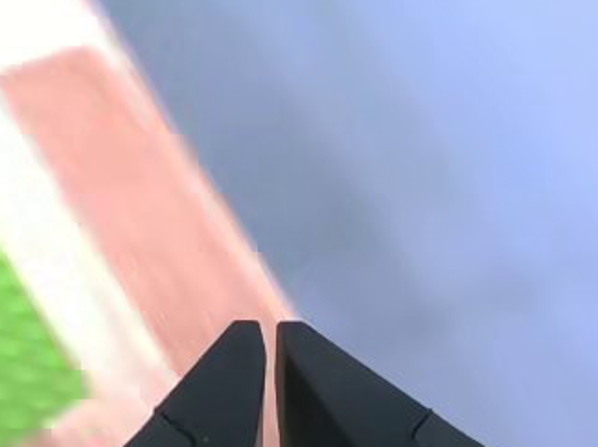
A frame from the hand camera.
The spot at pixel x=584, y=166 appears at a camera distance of 87.7 centimetres.
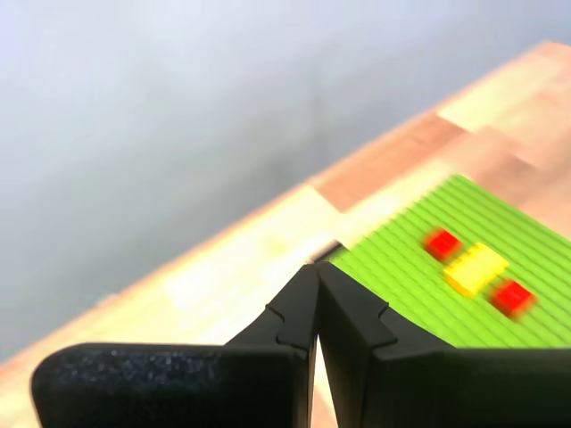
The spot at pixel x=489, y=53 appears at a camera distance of 157.8 centimetres.
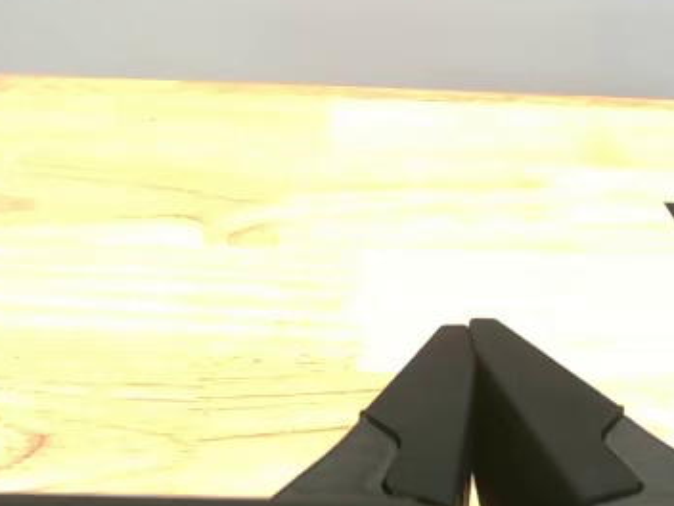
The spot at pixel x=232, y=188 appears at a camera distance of 38.3 centimetres.
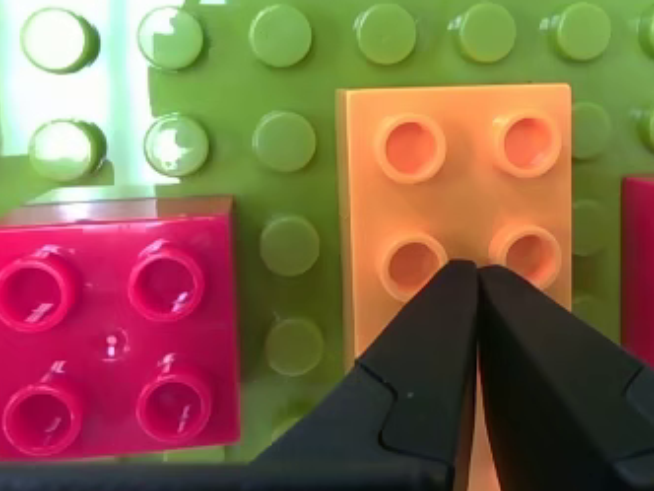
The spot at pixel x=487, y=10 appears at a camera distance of 11.7 centimetres.
